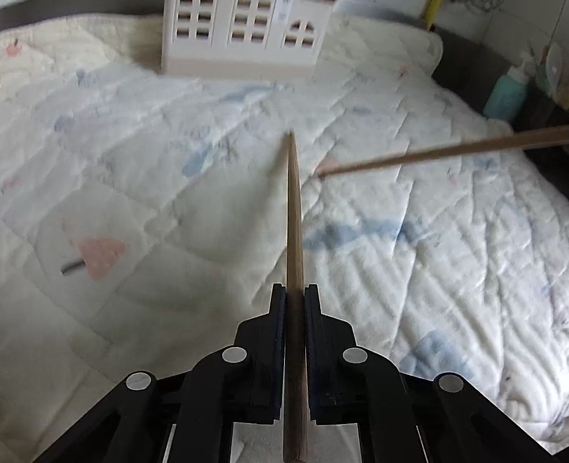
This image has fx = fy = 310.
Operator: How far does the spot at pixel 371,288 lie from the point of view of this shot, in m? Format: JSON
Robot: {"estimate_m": 0.167}
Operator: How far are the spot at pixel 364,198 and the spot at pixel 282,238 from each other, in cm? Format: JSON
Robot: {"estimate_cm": 7.5}
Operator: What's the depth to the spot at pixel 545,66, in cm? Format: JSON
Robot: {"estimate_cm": 35.1}
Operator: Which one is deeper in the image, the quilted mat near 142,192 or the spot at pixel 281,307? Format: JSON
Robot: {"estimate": "quilted mat near 142,192"}
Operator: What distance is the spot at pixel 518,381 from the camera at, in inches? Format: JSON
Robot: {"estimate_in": 5.2}
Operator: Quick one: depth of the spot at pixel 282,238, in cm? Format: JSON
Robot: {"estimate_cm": 18.0}
